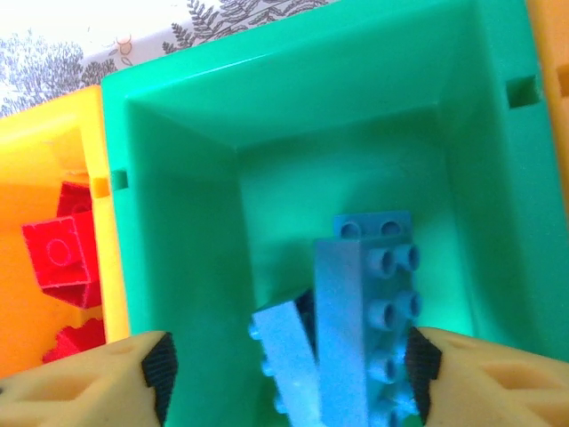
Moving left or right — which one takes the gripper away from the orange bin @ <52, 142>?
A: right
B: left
A
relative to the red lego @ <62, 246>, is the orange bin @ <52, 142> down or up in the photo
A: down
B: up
B
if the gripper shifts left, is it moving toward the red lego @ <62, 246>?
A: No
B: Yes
B
